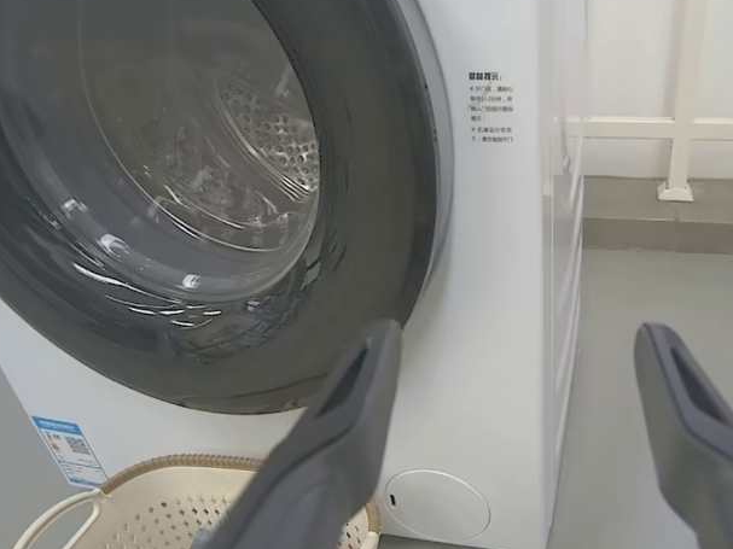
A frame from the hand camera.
Which of point 627,402 and point 478,355 is at the greater distance from the camera?
point 627,402
Does point 213,138 or point 504,128 sit farther from the camera?
point 213,138
Which is further into the scene, point 111,228 or point 547,276?
point 111,228
How far are point 45,313 and point 478,355 from each other (cm)? Round it.
about 37 cm
What's the distance from my viewpoint to point 45,313 (cm)? Round it.
about 57 cm
